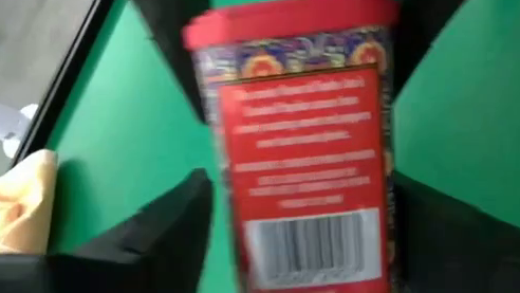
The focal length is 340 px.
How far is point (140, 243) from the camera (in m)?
0.06
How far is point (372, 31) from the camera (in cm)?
6.1
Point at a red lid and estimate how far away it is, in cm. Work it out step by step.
Location: (335, 12)
Endpoints: (184, 31), (396, 4)
Size in the image = sqrt((396 - 184)^2 + (31 - 4)^2) = 214 px
Real size ≈ 4.1 cm
Distance = focal length * real size / size in the image = 340 * 4.1 / 214 = 6.5 cm
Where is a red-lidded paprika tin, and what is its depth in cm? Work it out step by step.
Location: (293, 54)
Endpoints: (217, 151), (391, 151)
Size in the image = 391 - 217 = 174 px
Real size ≈ 3.4 cm
Distance = focal length * real size / size in the image = 340 * 3.4 / 174 = 6.6 cm
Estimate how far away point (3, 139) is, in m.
1.70
